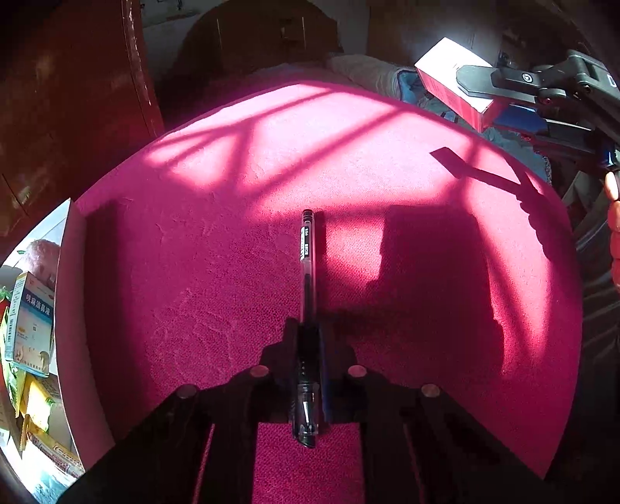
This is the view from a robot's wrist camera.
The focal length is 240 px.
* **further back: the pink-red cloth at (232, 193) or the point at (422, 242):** the pink-red cloth at (232, 193)
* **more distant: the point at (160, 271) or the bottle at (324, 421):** not in view
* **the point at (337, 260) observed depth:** 6.2 inches
